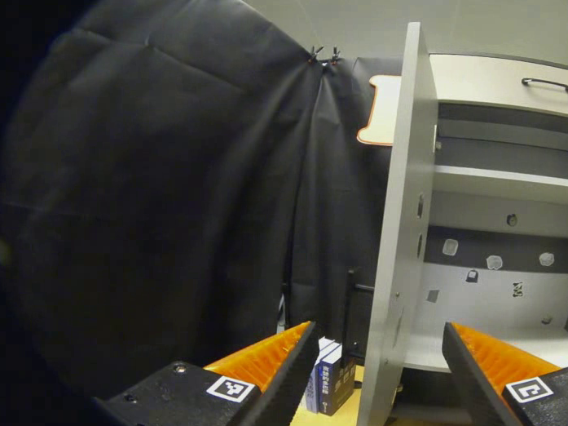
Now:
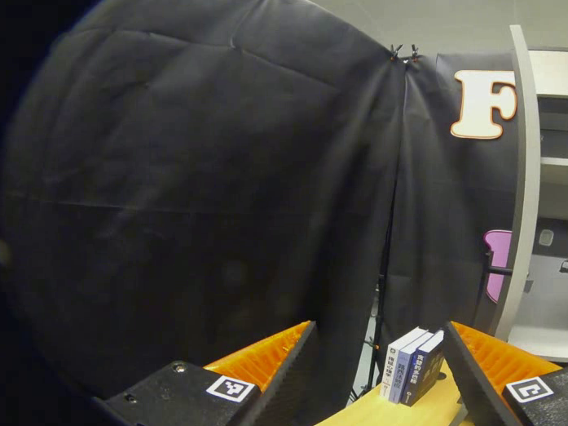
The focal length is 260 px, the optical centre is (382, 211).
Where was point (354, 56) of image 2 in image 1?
[268, 57]
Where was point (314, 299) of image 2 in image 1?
[215, 308]
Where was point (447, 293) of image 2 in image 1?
[351, 302]
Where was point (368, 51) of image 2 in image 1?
[285, 52]
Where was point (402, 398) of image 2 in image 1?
[319, 408]
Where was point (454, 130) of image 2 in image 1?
[360, 136]
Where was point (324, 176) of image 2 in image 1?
[219, 181]
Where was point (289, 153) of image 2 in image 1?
[184, 157]
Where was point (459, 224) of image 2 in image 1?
[361, 231]
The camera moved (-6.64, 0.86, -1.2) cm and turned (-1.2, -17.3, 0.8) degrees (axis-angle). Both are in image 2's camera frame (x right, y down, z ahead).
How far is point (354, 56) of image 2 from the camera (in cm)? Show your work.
Match in image 1: (268, 57)
Lens distortion: too large to triangulate
Estimated depth ≈ 62.9 cm
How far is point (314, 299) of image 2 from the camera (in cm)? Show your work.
Match in image 1: (215, 308)
Lens distortion: too large to triangulate
Estimated depth ≈ 60.9 cm
